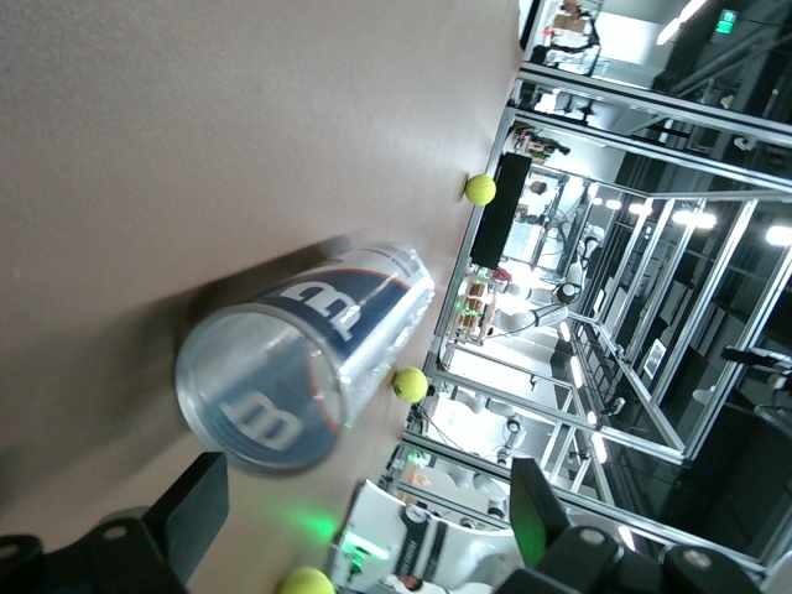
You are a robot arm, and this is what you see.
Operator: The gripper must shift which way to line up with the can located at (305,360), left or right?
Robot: left
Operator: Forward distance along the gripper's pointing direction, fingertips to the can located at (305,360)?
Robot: approx. 79 mm
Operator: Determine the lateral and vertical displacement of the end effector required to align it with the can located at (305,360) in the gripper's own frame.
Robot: left: 37 mm and up: 26 mm
